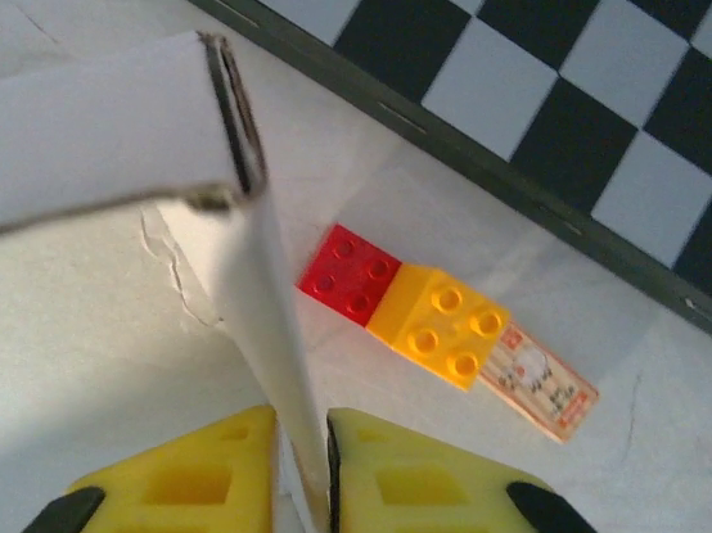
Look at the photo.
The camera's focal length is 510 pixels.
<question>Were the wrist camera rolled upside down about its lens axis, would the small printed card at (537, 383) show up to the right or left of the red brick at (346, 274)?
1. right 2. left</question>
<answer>2.</answer>
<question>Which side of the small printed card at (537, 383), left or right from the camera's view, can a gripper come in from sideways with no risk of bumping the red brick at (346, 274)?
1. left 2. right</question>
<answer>2.</answer>
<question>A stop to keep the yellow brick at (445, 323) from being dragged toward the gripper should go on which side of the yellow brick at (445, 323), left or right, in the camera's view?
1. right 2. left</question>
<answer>2.</answer>
